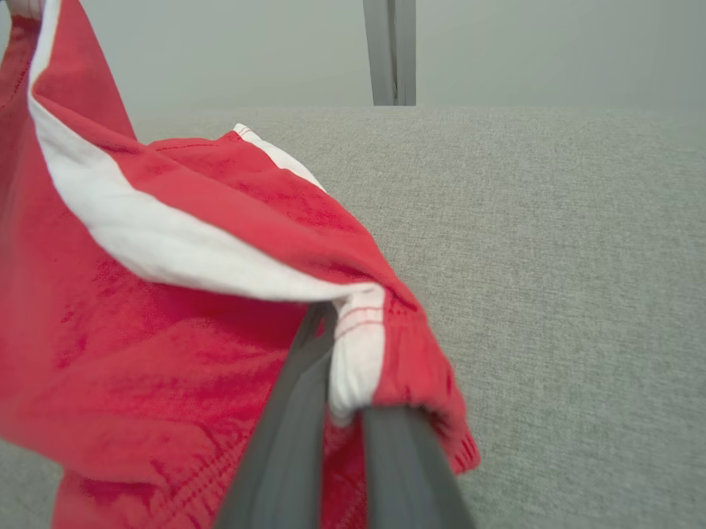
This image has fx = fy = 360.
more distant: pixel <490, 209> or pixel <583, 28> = pixel <583, 28>
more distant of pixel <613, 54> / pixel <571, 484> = pixel <613, 54>
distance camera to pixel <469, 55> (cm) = 55.2
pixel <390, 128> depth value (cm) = 30.5
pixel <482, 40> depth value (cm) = 53.3
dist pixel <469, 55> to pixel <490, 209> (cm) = 45.5
